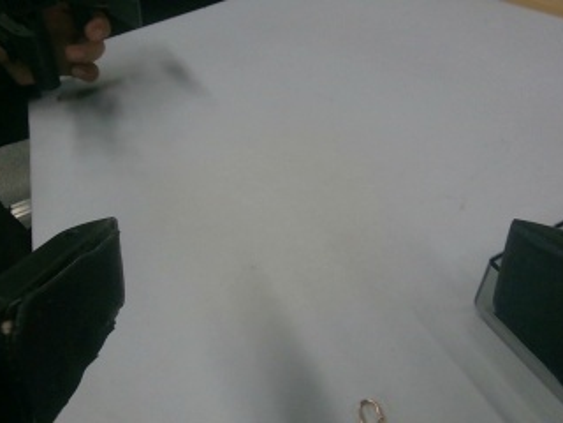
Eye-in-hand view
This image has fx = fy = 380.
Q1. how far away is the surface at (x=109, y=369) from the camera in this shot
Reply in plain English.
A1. I'd estimate 193 mm.

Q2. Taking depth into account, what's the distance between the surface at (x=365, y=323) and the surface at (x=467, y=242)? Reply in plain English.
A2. 77 mm or so.

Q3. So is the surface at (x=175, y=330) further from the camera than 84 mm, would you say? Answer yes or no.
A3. yes

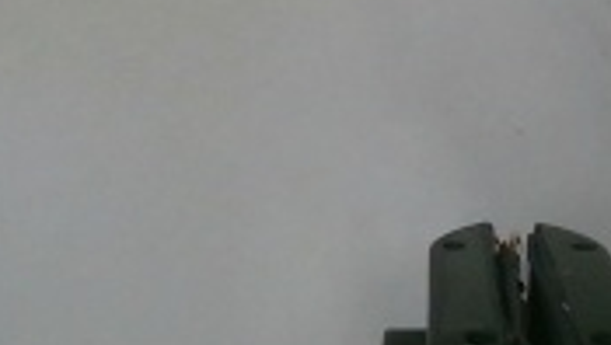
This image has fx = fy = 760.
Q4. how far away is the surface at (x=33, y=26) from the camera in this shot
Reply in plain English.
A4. I'd estimate 160 mm.

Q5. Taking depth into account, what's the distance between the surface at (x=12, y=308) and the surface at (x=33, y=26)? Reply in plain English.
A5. 57 mm or so.

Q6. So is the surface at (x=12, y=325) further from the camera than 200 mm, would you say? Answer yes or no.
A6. no

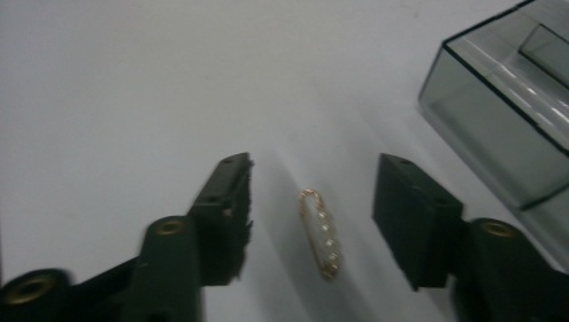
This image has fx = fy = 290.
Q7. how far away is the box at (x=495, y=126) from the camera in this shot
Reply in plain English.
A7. I'd estimate 103 mm.

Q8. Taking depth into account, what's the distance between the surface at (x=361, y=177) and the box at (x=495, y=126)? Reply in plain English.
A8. 55 mm or so.

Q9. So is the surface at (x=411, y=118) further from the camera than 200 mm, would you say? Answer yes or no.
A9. no

